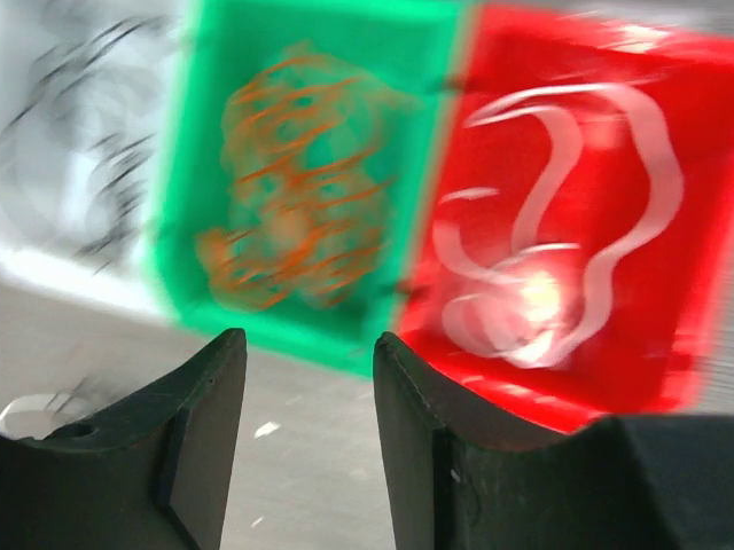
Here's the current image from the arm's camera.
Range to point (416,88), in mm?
269 mm
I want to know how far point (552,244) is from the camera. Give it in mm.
278 mm
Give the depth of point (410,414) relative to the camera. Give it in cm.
9.4 cm
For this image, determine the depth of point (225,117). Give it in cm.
24.8 cm
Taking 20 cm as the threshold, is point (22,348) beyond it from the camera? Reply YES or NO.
YES
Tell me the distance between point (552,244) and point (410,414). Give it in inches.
8.2 in
